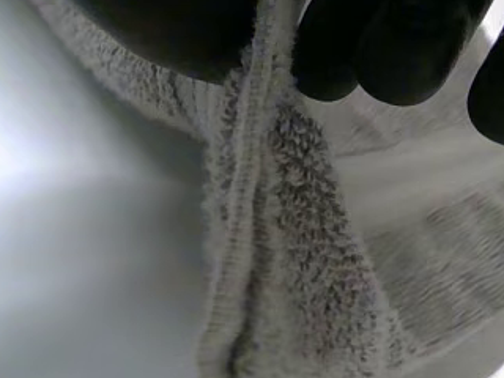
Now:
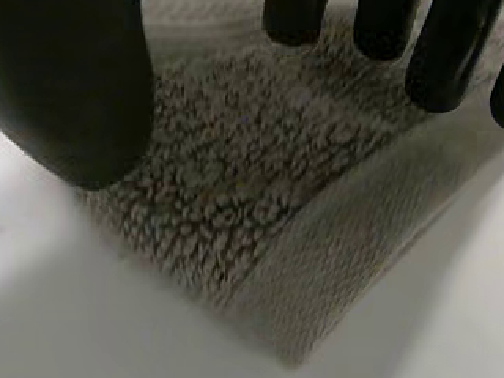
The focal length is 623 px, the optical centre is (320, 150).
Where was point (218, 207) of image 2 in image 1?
moved
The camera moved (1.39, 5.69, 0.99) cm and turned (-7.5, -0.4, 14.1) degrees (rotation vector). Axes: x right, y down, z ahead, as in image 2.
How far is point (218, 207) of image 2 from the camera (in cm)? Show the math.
Same point in image 1: it moved, so can't triangulate
Estimated depth: about 14.3 cm
